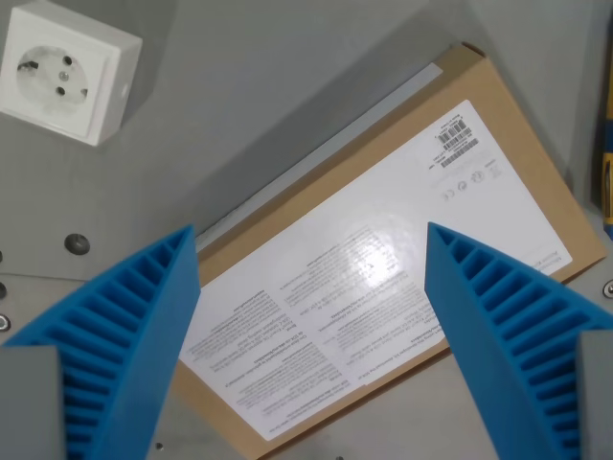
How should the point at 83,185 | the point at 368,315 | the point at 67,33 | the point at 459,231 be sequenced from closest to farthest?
the point at 67,33 → the point at 459,231 → the point at 368,315 → the point at 83,185

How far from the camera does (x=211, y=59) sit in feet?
1.22

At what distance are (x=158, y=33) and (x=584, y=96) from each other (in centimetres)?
27.8

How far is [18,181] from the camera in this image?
406mm

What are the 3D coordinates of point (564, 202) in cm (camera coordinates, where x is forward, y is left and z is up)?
(35.1, -15.3, 2.0)

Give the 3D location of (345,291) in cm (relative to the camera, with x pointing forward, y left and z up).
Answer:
(37.6, -2.3, -3.6)

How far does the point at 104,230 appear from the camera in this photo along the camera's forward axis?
423 millimetres

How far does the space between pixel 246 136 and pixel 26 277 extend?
0.20m

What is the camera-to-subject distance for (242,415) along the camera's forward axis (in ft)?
1.38

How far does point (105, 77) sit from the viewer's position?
33.0cm

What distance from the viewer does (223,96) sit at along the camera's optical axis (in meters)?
0.38

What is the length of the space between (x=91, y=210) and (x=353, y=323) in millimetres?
203

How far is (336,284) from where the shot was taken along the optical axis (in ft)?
1.22

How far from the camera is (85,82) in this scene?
1.131 ft

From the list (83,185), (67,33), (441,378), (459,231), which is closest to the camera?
(67,33)

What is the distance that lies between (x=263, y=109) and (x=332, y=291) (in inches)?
5.08

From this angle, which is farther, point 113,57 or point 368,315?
point 368,315

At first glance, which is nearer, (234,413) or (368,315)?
(368,315)

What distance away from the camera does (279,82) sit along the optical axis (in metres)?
0.38

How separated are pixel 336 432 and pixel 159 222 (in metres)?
0.24

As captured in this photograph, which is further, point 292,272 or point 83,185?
point 83,185

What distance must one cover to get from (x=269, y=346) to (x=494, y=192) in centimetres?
17.7

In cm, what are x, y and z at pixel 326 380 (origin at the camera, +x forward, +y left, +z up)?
(40.6, -1.1, -10.1)
